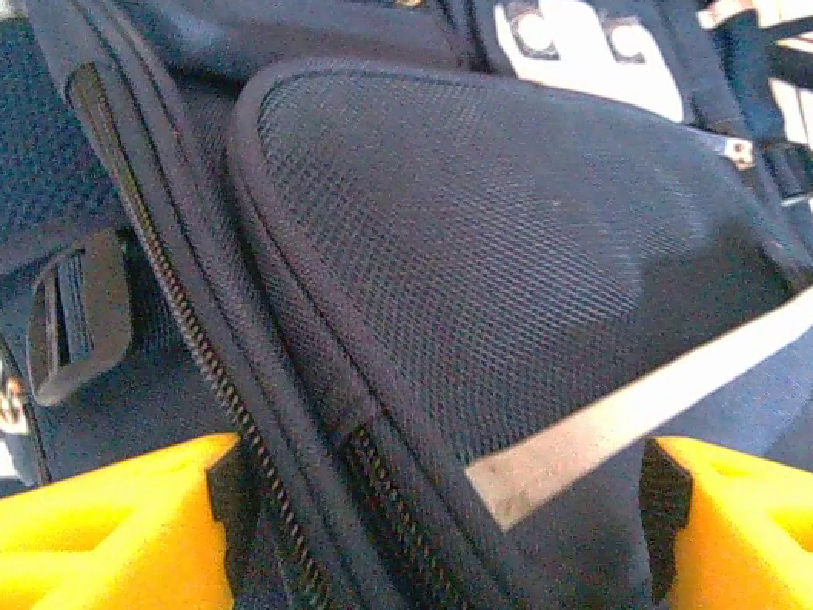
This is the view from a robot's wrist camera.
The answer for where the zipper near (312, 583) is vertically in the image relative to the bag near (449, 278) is down.
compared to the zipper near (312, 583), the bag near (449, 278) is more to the right in this shot.
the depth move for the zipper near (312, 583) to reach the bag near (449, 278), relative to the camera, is farther
